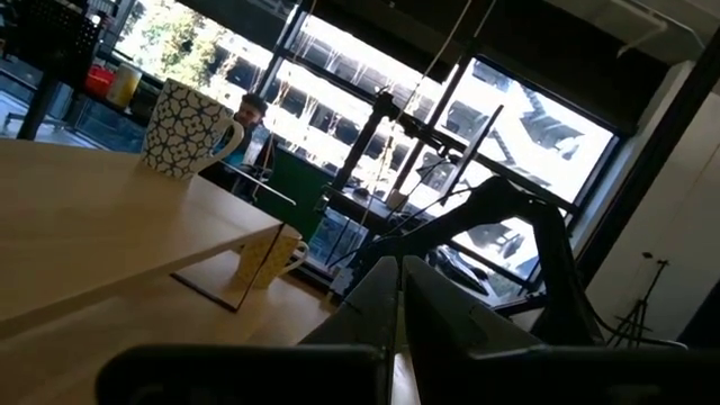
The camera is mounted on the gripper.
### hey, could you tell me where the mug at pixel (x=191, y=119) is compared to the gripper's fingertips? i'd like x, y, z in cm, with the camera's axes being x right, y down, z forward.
-21.3, -12.1, 31.8

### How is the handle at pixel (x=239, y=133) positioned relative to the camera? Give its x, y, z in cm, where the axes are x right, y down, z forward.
-15.4, -9.0, 44.9

